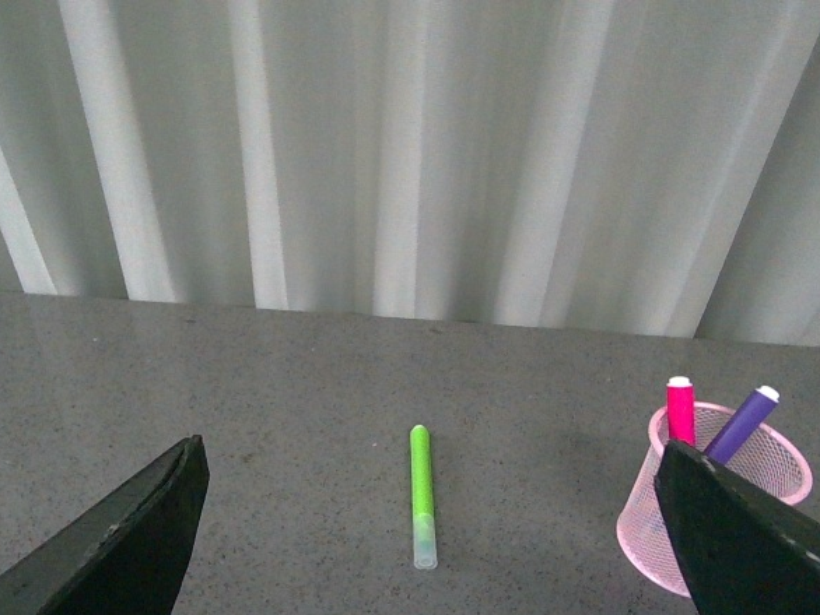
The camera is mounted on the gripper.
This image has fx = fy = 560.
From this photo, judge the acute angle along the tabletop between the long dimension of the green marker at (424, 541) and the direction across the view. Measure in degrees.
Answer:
89
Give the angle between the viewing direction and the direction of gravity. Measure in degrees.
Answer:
62
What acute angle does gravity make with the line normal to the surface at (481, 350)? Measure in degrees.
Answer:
0
